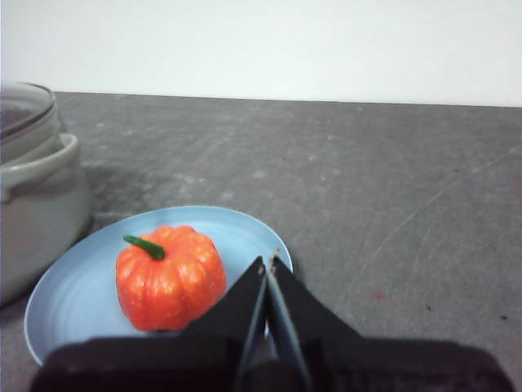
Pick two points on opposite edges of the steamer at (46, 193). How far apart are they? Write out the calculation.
True size ≈ 16.9 cm
Opposite edges: (46, 88), (46, 268)
Size in the image = 268 − 88 = 180 px
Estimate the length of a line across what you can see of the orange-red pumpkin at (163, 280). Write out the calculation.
True size ≈ 7.5 cm
Opposite edges: (119, 302), (218, 255)
Size in the image = √((218 − 119)² + (302 − 255)²) = 110 px
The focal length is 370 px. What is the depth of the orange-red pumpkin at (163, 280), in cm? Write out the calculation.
Depth = focal length × true size ÷ size in the image = 370 × 7.5 ÷ 110 = 25.2 cm
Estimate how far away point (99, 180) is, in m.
0.493
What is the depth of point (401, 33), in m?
0.659
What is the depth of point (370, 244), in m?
0.352
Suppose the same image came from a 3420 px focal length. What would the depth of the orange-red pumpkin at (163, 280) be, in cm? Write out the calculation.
Depth = focal length × true size ÷ size in the image = 3420 × 7.5 ÷ 110 = 233.2 cm
